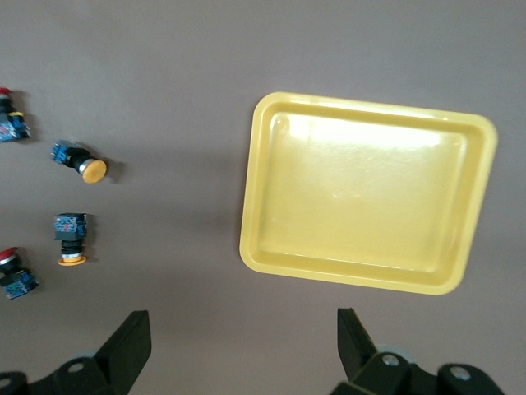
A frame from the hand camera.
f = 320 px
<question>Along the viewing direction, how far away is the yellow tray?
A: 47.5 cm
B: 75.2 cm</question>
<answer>A</answer>
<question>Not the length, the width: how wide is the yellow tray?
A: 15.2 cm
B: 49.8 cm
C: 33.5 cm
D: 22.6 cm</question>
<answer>C</answer>
